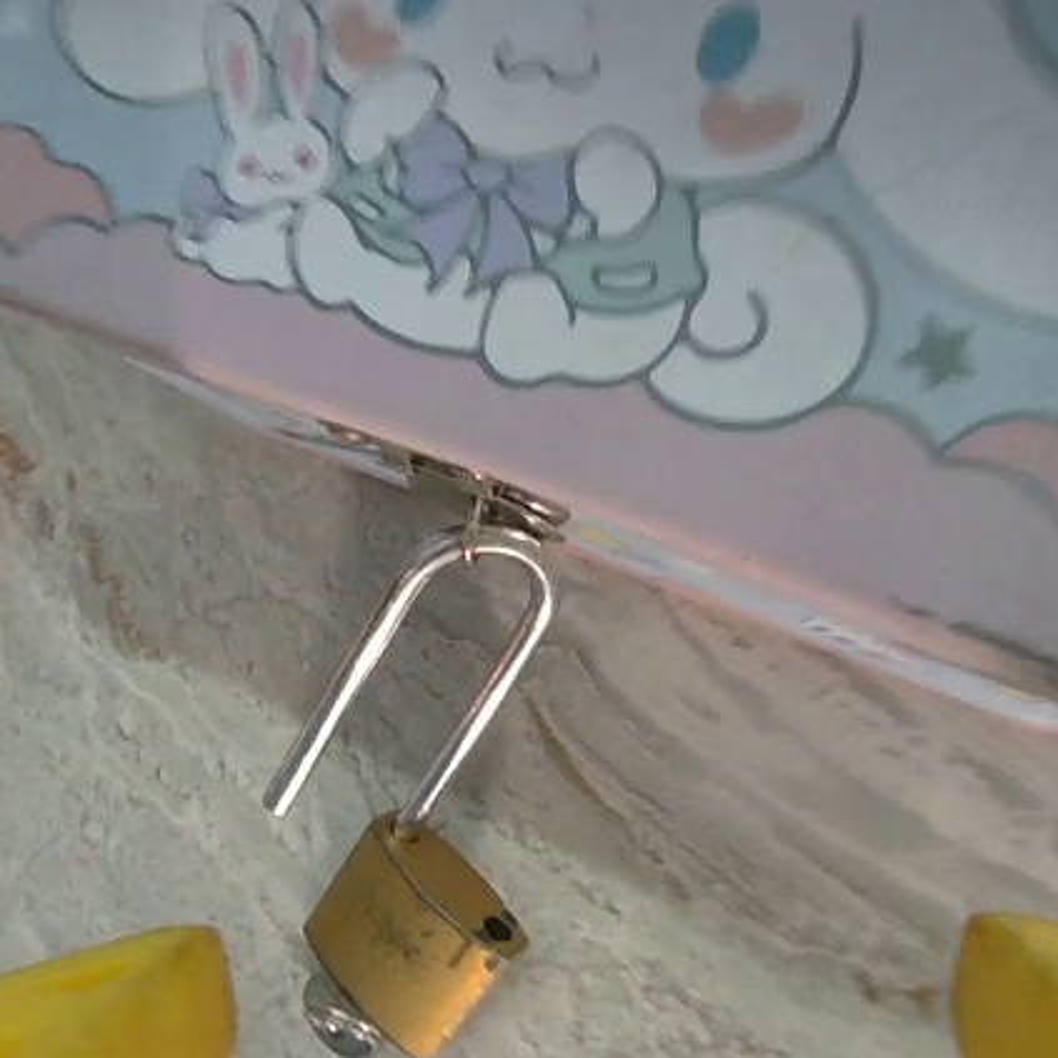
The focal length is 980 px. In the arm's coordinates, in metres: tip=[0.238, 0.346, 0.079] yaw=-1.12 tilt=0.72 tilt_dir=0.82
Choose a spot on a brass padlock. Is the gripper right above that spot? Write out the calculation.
Brass padlock: at (411, 931)
Spot straight below the gripper: (713, 913)
Gap right in the picture ~ -0.041 m
Gap up in the picture ~ -0.002 m
Picture right, in the arm's axes = (cos(yaw), sin(yaw)) = (cos(-1.12), sin(-1.12)) = (0.436, -0.900)
Picture up, in the arm's axes = (-sin(yaw), cos(yaw)) = (0.900, 0.436)
Move = gap right * picture right + gap up * picture up = -0.041 * (0.436, -0.900) + (-0.002) * (0.900, 0.436) = (-0.020, 0.036) m
New position = tip + move = (0.238, 0.346) + (-0.020, 0.036) = (0.218, 0.382) m
Length of the move = sqrt((-0.020)**2 + 0.036**2) = 0.041 m
Lined up (within 0.02 m)? 0.041 >= 0.02, so no
